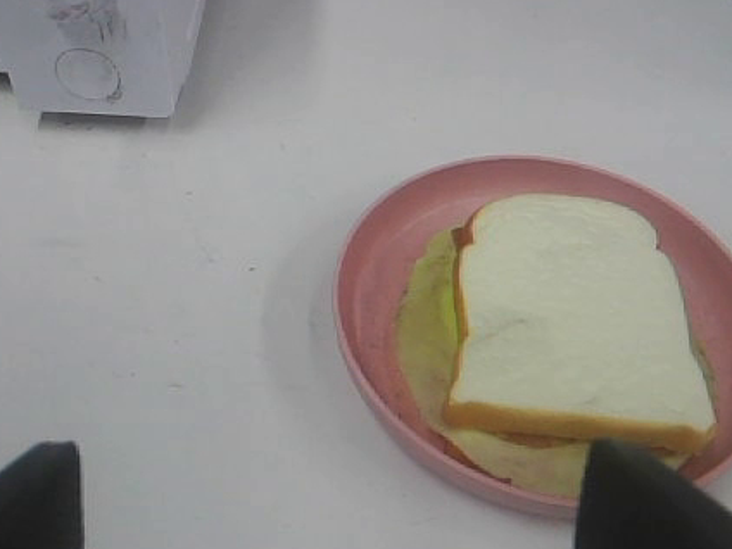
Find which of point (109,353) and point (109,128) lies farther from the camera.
Of point (109,353) and point (109,128), the one with the larger depth is point (109,128).
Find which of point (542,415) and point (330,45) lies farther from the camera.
Of point (542,415) and point (330,45), the one with the larger depth is point (330,45).
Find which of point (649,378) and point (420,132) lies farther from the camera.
Of point (649,378) and point (420,132), the one with the larger depth is point (420,132).
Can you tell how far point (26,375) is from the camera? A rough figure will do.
The estimated depth of point (26,375) from the camera is 411 mm.
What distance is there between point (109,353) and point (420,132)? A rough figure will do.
Between point (109,353) and point (420,132), the distance is 239 mm.
